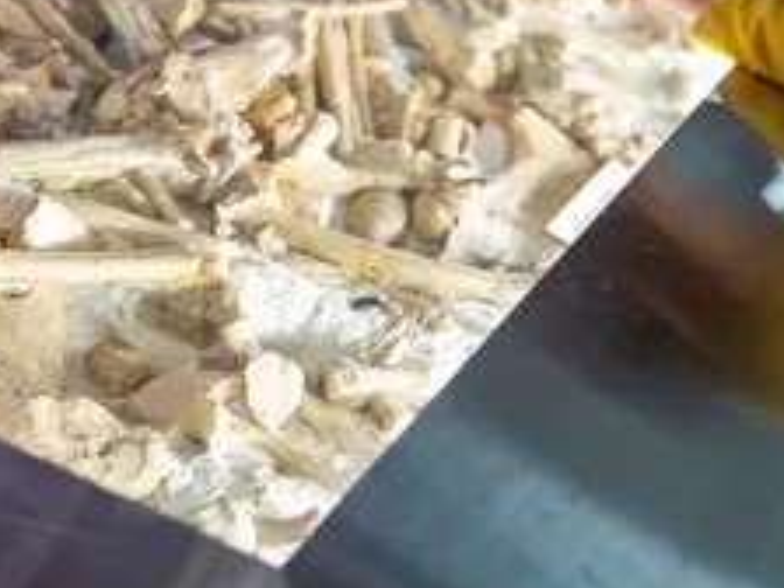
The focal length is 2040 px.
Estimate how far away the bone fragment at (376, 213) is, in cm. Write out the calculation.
Edges: (344, 216), (409, 216)
Physical size ≈ 4.0 cm
Size in pixels = 409 - 344 = 65 px
Depth = focal length * physical size / size in pixels = 2040 * 4.0 / 65 = 125.5 cm
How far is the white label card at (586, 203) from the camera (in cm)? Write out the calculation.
Edges: (624, 164), (555, 239)
Physical size ≈ 6.2 cm
Size in pixels = sqrt((624 - 555)^2 + (239 - 164)^2) = 102 px
Depth = focal length * physical size / size in pixels = 2040 * 6.2 / 102 = 124.0 cm
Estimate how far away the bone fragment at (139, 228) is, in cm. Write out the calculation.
Edges: (67, 205), (238, 250)
Physical size ≈ 10.3 cm
Size in pixels = sqrt((238 - 67)^2 + (250 - 205)^2) = 177 px
Depth = focal length * physical size / size in pixels = 2040 * 10.3 / 177 = 118.7 cm
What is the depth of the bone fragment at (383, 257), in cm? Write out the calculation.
Edges: (239, 217), (519, 298)
Physical size ≈ 17.2 cm
Size in pixels = sqrt((519 - 239)^2 + (298 - 217)^2) = 291 px
Depth = focal length * physical size / size in pixels = 2040 * 17.2 / 291 = 120.6 cm
